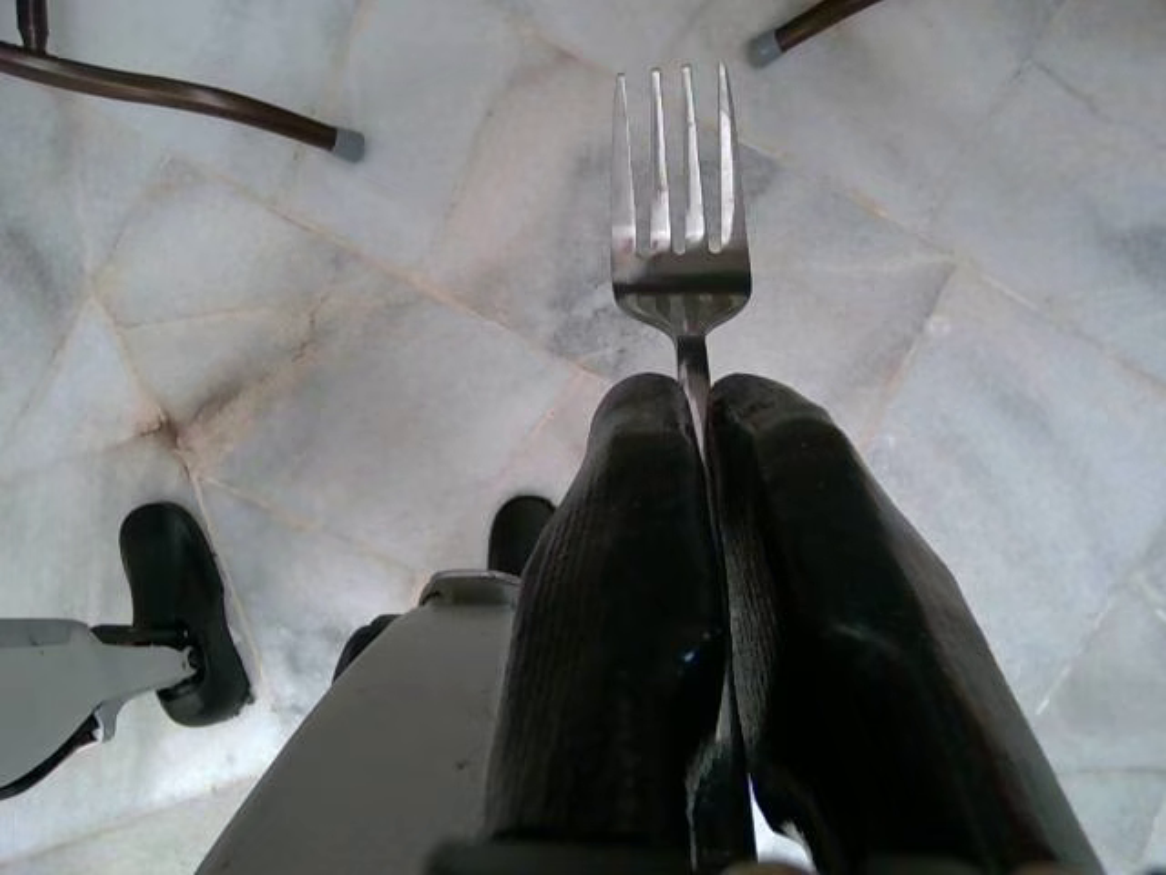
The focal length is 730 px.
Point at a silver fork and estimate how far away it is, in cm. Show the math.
Position in the image: (685, 283)
Edges: (611, 268), (747, 255)
Size in pixels = sqrt((747 - 611)^2 + (268 - 255)^2) = 137 px
True size: about 2.2 cm
Distance = focal length * true size / size in pixels = 730 * 2.2 / 137 = 11.7 cm
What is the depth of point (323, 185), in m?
0.674
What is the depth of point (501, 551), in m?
0.638
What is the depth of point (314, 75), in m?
0.680
